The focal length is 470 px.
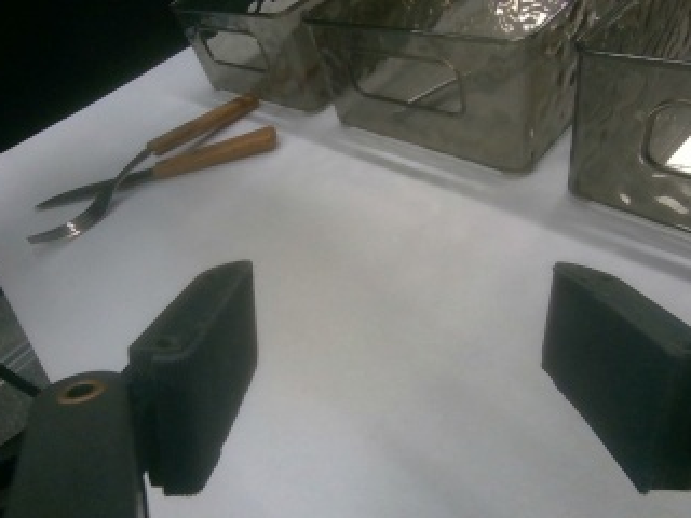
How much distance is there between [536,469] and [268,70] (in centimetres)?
32.0

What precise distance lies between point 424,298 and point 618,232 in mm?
95

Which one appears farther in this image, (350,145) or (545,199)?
(350,145)

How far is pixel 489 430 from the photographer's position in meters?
0.169

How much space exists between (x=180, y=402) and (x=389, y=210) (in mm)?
208

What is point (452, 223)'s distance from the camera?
0.245 m

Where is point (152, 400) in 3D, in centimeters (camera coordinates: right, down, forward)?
(-2.8, 2.1, 6.9)

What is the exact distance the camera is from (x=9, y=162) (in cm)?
45.2

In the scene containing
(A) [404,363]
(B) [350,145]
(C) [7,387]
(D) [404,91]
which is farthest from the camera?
(C) [7,387]

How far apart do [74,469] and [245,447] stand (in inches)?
5.84

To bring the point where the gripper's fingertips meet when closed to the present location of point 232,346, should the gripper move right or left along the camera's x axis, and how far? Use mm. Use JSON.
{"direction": "left", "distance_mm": 33}

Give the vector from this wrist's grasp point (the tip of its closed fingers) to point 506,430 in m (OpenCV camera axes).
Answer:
(0.046, 0.056, 0.056)

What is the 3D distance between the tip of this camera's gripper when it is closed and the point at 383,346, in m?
0.099

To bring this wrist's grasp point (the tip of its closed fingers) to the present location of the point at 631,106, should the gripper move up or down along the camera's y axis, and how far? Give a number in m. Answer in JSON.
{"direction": "up", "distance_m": 0.067}

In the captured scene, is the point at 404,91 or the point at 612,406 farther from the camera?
the point at 404,91

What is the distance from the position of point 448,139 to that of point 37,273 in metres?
0.279

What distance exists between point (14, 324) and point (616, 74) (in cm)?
149.5

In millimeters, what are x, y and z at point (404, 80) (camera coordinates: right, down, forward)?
(34, -101, 264)

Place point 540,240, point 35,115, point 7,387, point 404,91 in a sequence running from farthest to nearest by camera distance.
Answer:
point 7,387 → point 35,115 → point 404,91 → point 540,240

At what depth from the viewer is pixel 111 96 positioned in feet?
1.652

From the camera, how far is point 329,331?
0.720 feet

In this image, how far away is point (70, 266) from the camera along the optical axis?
12.25 inches

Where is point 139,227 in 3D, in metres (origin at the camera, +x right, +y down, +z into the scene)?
(-0.139, -0.021, 0.321)

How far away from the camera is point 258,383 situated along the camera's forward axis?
0.210m

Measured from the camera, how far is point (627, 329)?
0.242 feet

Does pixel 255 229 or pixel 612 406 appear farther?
pixel 255 229

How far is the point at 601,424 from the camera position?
0.266 feet
